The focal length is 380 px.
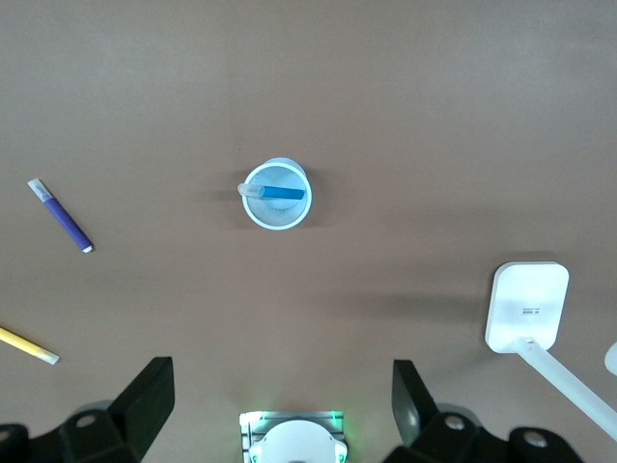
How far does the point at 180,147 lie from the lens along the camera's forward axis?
56.3cm

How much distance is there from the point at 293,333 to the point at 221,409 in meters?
0.215

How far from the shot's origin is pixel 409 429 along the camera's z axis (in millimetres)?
121

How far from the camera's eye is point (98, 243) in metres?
0.606

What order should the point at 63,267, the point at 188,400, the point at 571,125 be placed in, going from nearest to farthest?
1. the point at 571,125
2. the point at 63,267
3. the point at 188,400

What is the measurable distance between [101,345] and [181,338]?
0.471 ft

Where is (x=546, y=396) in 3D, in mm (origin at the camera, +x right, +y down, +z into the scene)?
(455, 316, 701)

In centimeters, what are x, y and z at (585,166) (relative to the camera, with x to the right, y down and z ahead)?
(43.3, -10.2, 57.5)

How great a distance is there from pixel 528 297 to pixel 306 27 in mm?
552

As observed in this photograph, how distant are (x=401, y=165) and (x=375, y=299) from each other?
9.04 inches

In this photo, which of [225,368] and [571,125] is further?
[225,368]

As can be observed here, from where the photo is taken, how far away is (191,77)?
0.535 m

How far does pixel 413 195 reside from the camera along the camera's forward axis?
0.587 meters

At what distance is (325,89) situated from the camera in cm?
54.1

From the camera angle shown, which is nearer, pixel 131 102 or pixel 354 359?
pixel 131 102

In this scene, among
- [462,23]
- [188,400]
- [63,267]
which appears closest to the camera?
[462,23]

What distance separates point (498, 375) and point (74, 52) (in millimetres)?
874

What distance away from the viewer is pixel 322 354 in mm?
670

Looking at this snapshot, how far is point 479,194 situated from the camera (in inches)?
23.11

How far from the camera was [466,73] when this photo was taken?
536 millimetres

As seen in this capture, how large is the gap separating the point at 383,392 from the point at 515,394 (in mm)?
252

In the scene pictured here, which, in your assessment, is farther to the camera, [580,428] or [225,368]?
[580,428]

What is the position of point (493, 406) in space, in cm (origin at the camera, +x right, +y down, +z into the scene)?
(35.6, 33.7, 70.7)
